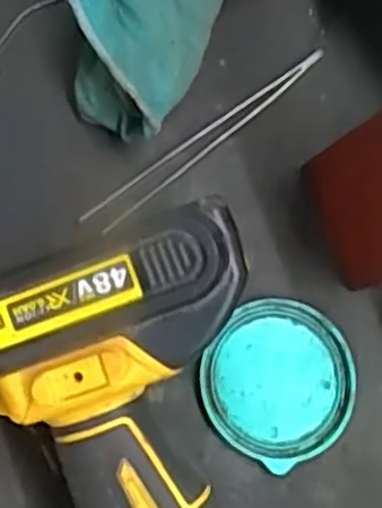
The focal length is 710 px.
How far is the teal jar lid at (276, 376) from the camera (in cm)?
29.4
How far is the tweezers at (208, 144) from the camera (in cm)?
30.8
